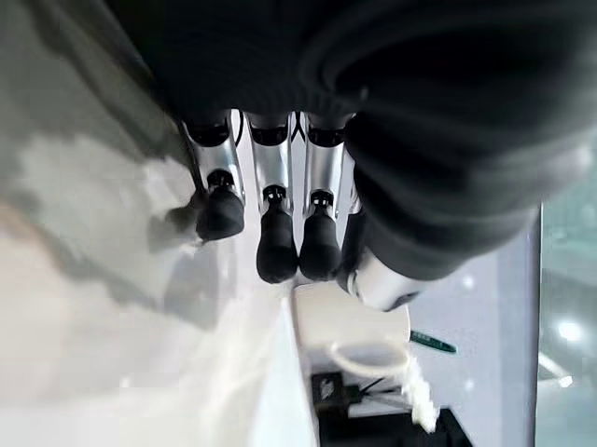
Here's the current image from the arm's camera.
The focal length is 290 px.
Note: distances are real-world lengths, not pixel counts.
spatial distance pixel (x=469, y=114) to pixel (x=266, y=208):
11 cm
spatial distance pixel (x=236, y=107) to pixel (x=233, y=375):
16 cm
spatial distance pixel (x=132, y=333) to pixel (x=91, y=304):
2 cm
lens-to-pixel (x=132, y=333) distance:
9 cm
